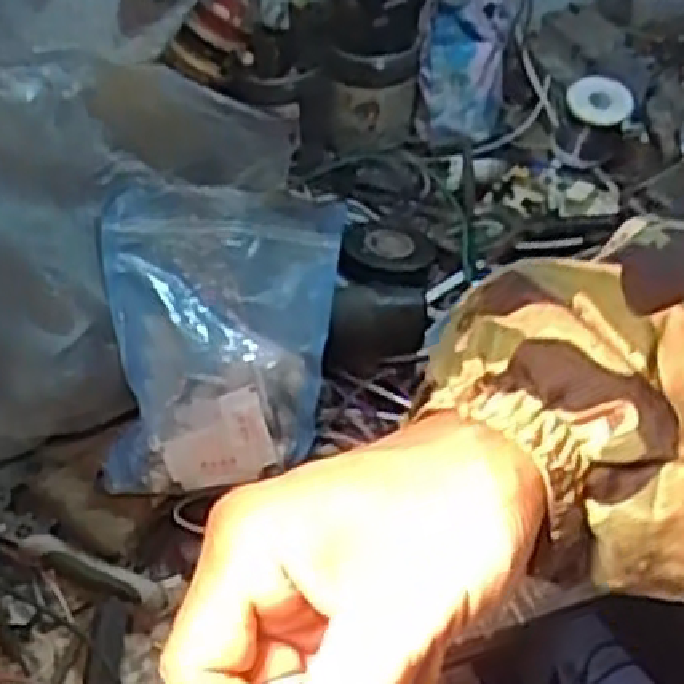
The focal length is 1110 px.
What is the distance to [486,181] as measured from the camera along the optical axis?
3.233 ft

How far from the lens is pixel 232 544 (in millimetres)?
301

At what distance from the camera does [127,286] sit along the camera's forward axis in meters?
0.692

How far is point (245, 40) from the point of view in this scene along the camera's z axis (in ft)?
3.268

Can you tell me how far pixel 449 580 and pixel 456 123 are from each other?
2.559 feet

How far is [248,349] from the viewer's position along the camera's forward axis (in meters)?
0.702

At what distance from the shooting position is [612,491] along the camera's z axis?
0.337 metres

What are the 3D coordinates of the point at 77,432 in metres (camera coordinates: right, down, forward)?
(-0.171, 0.058, 0.704)

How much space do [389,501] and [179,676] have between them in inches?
2.93

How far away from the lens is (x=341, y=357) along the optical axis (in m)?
0.804

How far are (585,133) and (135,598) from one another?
0.560 m

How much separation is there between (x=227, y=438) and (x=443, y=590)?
40.1 centimetres

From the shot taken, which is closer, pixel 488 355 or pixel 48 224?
pixel 488 355

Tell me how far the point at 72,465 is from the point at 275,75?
17.35 inches

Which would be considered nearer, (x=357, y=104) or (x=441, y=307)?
(x=441, y=307)

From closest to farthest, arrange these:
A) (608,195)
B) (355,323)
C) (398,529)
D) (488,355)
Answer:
1. (398,529)
2. (488,355)
3. (355,323)
4. (608,195)

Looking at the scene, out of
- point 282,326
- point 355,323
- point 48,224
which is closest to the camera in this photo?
point 48,224

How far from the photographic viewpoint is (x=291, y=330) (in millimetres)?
719

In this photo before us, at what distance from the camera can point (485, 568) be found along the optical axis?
29.4 centimetres

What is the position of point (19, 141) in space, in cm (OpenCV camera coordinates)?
(-17.6, -10.9, 60.6)

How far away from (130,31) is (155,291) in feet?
1.344

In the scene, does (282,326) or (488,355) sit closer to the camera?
(488,355)

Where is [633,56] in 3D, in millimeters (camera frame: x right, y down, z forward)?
(246, -241, 1032)
